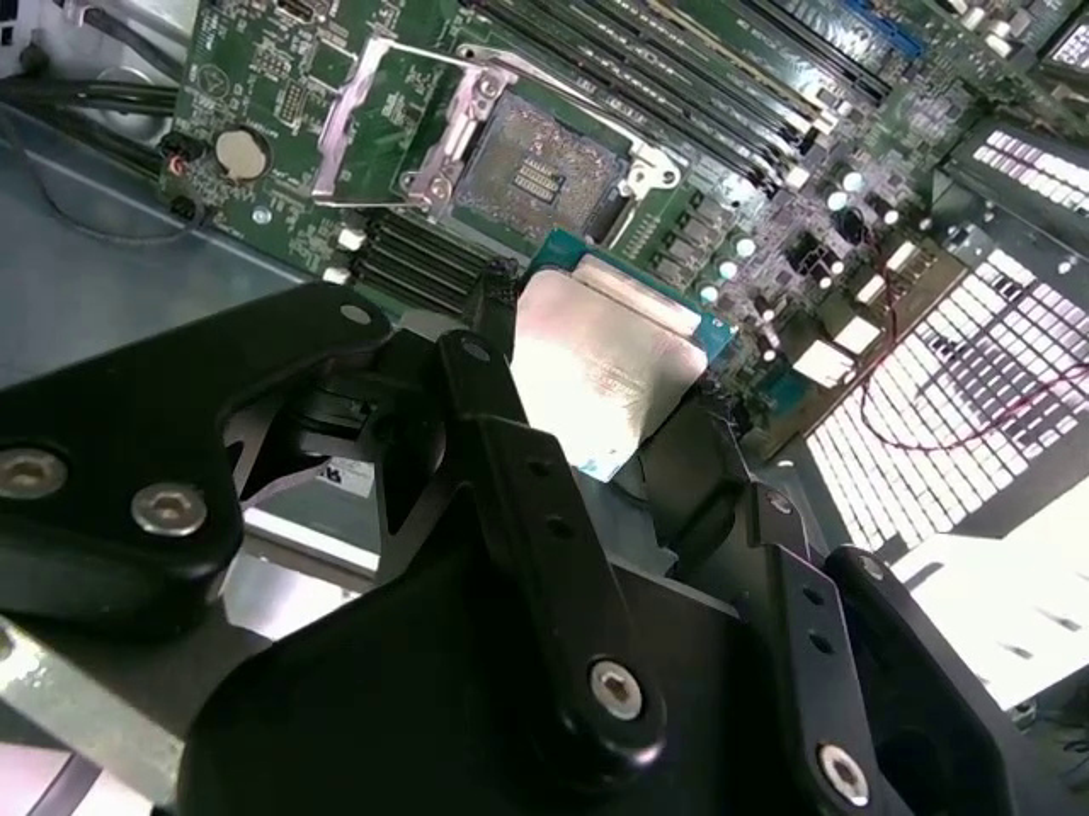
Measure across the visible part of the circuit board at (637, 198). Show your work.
Real size ≈ 32.9 cm
Opposite edges: (167, 198), (928, 198)
Size in pixels = 928 − 167 = 761 px
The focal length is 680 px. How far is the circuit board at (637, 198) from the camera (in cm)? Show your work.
Depth = focal length × real size ÷ size in pixels = 680 × 32.9 ÷ 761 = 29.4 cm
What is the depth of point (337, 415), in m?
0.101
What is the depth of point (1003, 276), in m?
0.253
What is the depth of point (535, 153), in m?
0.276
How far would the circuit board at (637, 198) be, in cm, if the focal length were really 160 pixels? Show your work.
Depth = focal length × real size ÷ size in pixels = 160 × 32.9 ÷ 761 = 6.9 cm
